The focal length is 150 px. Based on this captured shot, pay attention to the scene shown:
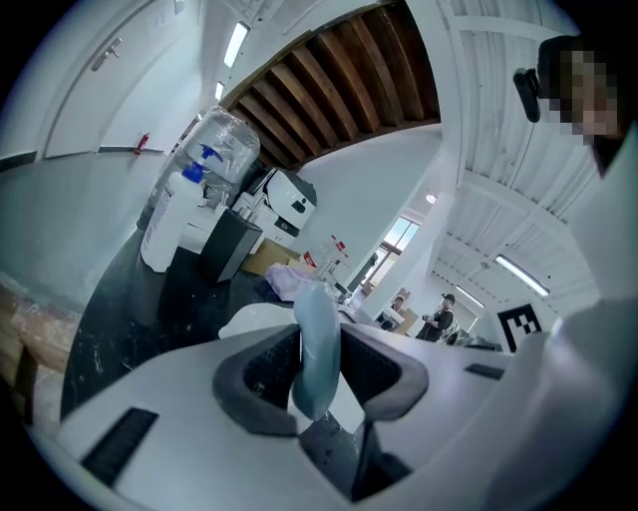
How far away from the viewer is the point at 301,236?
155.4 cm

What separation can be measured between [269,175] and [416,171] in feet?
4.450

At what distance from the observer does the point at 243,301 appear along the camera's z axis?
0.261 meters

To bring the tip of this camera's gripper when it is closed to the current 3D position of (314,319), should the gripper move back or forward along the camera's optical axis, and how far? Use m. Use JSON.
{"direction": "back", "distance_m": 0.024}

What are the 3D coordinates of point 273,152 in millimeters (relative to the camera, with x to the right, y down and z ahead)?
(-635, -1408, 1807)

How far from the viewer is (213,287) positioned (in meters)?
0.233

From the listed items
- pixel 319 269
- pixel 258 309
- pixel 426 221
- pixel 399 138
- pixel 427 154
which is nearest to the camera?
pixel 258 309

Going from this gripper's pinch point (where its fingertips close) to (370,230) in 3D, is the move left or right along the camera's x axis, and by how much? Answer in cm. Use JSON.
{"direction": "right", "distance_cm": 42.0}

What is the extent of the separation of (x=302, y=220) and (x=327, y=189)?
19.09 inches

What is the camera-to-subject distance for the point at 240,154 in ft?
2.909

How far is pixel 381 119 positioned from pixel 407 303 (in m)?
5.147

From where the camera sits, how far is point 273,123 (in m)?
1.426

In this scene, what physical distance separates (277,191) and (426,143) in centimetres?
156.6

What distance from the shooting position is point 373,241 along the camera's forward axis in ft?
3.866

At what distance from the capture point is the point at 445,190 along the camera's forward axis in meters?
1.611

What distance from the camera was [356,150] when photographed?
1.587 m

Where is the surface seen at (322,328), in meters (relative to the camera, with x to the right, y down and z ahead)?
(0.002, 0.045, 0.084)

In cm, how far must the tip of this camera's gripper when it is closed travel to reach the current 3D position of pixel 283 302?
28.0

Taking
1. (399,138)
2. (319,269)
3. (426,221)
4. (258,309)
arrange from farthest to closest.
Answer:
(426,221)
(399,138)
(319,269)
(258,309)

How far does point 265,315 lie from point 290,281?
0.193 m

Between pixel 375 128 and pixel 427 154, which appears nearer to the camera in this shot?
pixel 427 154

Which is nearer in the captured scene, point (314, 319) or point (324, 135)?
point (314, 319)

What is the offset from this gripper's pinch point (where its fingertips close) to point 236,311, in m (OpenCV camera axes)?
(-0.148, 0.046, 0.117)

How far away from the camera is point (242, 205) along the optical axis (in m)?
0.924

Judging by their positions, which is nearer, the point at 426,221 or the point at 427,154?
the point at 427,154

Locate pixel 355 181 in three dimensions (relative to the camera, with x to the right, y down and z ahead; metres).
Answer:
(0.371, -0.748, 1.440)

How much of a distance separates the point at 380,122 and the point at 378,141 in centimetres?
22.2
